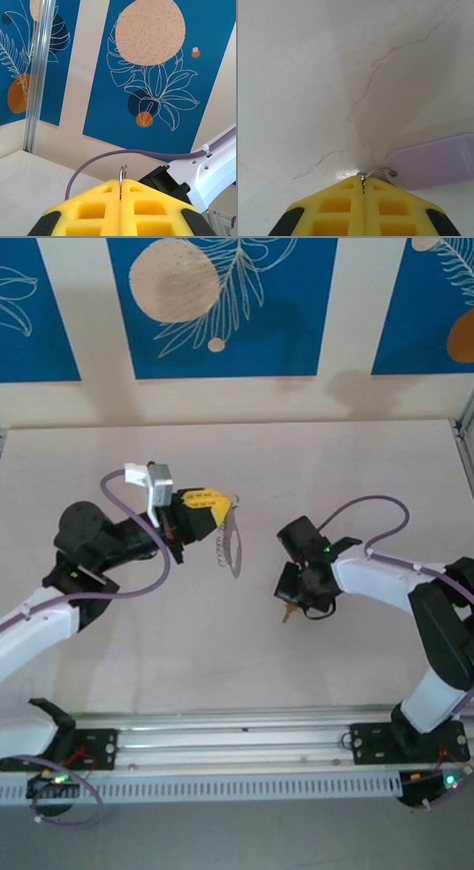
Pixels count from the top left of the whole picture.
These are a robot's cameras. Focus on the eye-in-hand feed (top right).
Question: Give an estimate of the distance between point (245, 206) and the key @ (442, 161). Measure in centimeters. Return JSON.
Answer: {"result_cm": 13.5}

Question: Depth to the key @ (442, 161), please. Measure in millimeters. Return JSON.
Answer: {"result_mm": 86}

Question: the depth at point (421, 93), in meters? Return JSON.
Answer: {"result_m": 0.080}

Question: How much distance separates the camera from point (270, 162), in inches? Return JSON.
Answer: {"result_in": 4.6}

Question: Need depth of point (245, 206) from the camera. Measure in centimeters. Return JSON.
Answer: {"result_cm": 13.7}

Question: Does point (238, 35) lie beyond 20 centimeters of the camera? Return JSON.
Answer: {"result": false}

